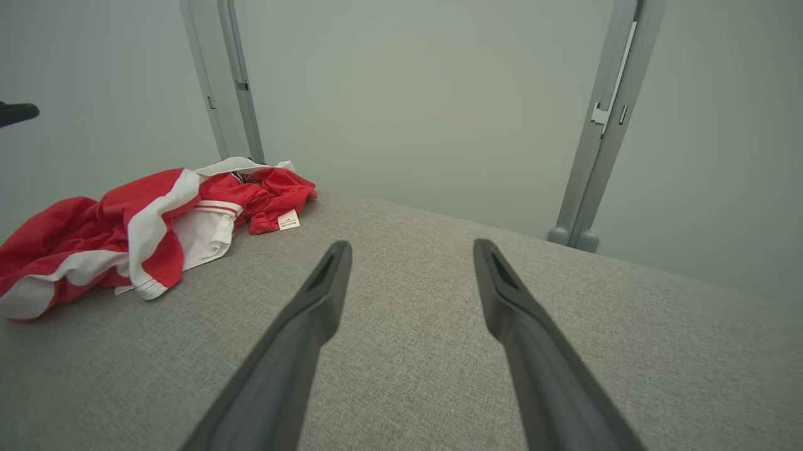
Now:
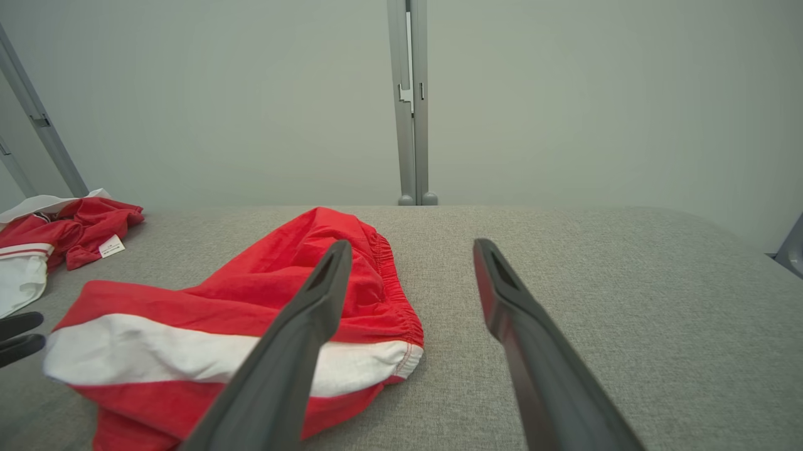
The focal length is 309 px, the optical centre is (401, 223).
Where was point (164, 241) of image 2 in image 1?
[334, 228]
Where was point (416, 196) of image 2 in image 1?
[572, 231]
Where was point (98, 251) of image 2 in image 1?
[277, 222]
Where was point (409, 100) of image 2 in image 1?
[602, 122]
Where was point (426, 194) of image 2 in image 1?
[586, 232]
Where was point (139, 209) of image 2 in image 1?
[313, 187]
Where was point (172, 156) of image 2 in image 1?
[335, 137]
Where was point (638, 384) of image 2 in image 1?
out of view
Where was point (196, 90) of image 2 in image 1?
[374, 79]
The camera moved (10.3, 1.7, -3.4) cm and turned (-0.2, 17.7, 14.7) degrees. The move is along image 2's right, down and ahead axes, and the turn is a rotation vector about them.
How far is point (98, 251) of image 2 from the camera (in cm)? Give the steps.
Same point in image 1: (277, 222)
Lens distortion: too large to triangulate
Depth ≈ 35.4 cm
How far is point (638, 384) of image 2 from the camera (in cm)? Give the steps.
Same point in image 1: out of view, so can't triangulate
Depth ≈ 19.3 cm
